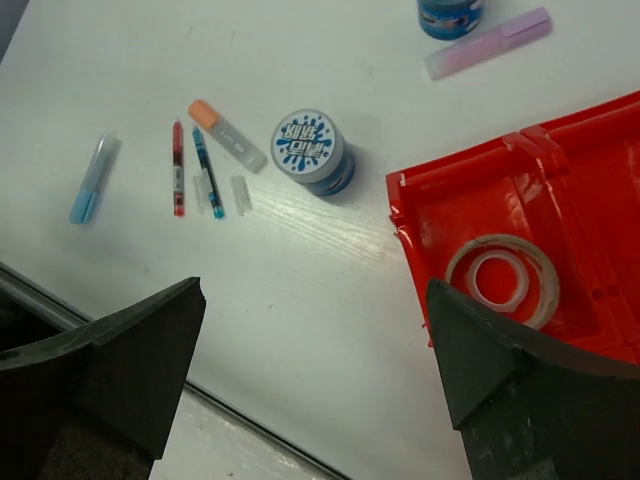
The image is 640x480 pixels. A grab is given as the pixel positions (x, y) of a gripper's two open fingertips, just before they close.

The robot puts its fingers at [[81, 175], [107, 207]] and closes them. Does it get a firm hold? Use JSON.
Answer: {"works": true}

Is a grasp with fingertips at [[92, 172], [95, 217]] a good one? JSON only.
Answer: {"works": false, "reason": "slips"}

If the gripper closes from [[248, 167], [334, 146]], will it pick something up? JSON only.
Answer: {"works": false, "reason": "finger_hits_object"}

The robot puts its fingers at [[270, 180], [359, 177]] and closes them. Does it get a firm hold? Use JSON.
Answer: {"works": true}

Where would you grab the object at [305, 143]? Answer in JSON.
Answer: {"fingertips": [[282, 185], [347, 124]]}

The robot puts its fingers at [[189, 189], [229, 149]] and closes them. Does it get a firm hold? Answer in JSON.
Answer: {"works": false, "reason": "finger_hits_object"}

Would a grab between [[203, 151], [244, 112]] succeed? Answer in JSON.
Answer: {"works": true}

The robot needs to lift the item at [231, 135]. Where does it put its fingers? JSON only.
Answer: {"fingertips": [[213, 150], [238, 119]]}

